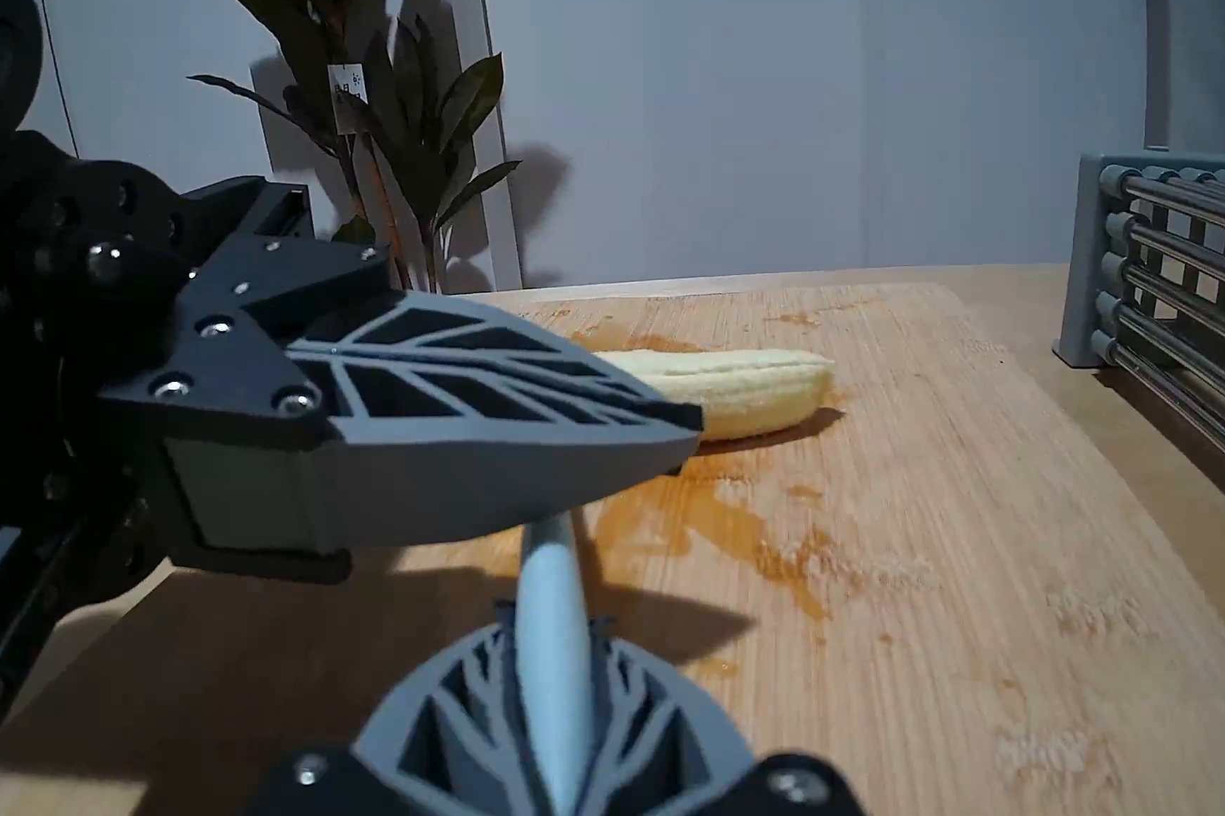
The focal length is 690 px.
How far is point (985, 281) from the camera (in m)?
0.41
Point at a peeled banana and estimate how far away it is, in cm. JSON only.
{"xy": [755, 388], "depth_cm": 20.2}
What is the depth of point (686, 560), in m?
0.16
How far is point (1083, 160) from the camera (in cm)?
24.5
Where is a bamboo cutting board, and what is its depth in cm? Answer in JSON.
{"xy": [919, 588], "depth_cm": 14.3}
